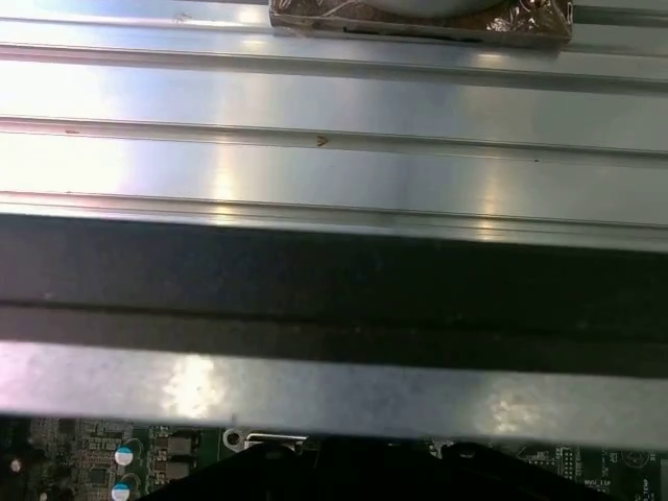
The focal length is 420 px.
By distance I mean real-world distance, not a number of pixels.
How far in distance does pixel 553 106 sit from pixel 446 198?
0.077 meters

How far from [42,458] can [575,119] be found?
309 millimetres

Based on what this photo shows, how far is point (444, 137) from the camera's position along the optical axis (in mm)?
221

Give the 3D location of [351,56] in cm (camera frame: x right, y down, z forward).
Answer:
(1.1, -10.6, 22.1)

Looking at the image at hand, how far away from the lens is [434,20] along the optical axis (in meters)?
0.214

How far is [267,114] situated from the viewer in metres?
0.221

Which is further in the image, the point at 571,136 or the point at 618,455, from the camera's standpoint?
the point at 571,136

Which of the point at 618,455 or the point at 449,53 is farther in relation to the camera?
the point at 449,53

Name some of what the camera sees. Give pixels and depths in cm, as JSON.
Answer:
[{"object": "ribbed aluminium table", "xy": [335, 103], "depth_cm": 22.2}]

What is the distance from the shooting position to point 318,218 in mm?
222

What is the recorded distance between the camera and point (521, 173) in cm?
22.4

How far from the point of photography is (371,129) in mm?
222

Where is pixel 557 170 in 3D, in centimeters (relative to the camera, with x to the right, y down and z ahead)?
(12.3, -4.6, 22.4)

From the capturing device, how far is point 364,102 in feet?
0.728

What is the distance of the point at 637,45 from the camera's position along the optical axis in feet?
0.734

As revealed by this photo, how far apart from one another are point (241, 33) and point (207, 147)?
0.212ft
